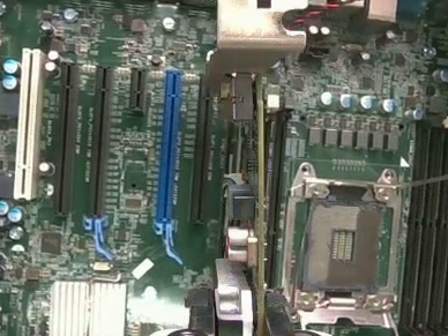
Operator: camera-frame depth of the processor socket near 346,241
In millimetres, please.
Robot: 292 millimetres
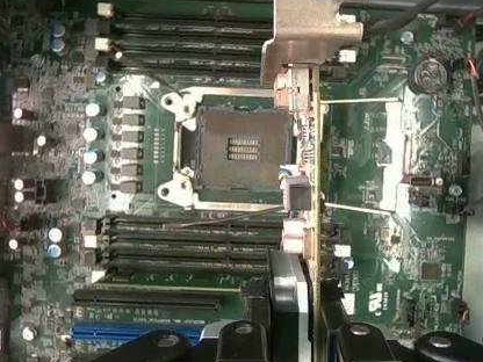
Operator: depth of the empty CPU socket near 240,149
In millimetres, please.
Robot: 282 millimetres
